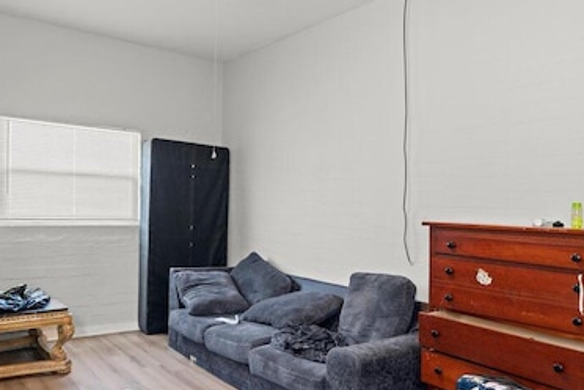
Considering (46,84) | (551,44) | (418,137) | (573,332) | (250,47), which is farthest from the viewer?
(250,47)

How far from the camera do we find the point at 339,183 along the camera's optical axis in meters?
4.17

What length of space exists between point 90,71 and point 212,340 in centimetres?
283

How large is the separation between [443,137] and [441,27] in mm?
754

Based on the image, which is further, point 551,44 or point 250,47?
point 250,47

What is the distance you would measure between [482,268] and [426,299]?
0.87m

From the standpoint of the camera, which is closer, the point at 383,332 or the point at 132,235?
the point at 383,332

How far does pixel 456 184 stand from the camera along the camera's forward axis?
3353 millimetres

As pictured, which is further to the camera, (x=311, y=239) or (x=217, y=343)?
(x=311, y=239)

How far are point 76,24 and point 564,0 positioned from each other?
3854 millimetres

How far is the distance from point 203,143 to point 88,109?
1332 millimetres

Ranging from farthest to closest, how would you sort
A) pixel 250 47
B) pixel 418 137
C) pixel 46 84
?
pixel 250 47 → pixel 46 84 → pixel 418 137

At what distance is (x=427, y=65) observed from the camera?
139 inches

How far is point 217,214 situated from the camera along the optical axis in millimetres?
5241

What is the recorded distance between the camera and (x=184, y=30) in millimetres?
4556

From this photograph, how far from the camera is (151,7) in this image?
396 centimetres

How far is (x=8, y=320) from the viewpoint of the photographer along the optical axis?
333cm

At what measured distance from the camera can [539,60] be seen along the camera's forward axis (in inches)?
117

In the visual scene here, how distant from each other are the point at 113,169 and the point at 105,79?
90cm

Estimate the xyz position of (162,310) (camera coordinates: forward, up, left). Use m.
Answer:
(4.79, -1.14, 1.29)

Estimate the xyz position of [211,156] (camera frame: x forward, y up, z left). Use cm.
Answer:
(516, 41, 87)

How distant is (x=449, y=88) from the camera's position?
3.40 m

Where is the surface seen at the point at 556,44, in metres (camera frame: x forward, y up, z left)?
(2.89, 0.84, -1.46)
